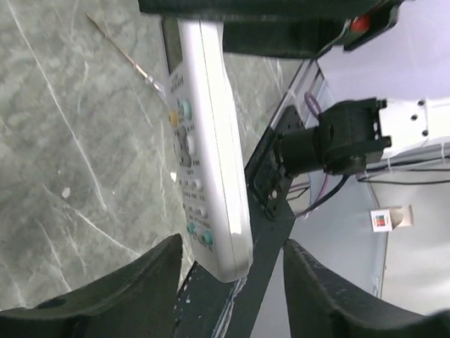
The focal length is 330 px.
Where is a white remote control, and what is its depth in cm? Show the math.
Pixel: (200, 102)
Edge pixels: (188, 20), (227, 281)
Span in the image = √((227 - 188)² + (281 - 20)²) = 264 px
Real span ≈ 9.9 cm
Depth = focal length × real span / span in the image = 330 × 9.9 / 264 = 12.4 cm
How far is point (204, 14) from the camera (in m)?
0.12
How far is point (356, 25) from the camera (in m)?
0.14
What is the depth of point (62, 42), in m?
0.25
